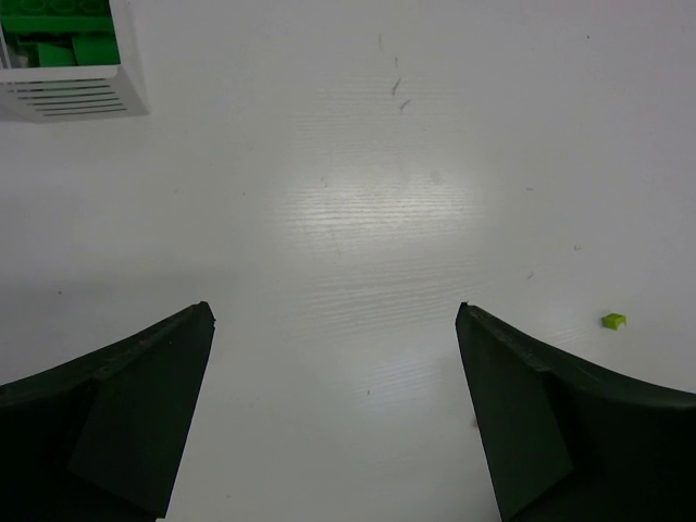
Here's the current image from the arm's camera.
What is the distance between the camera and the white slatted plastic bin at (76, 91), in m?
0.238
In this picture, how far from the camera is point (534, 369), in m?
0.088
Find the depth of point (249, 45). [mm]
330
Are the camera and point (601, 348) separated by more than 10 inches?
yep
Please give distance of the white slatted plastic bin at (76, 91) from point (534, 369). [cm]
27.2
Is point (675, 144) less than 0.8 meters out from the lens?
yep
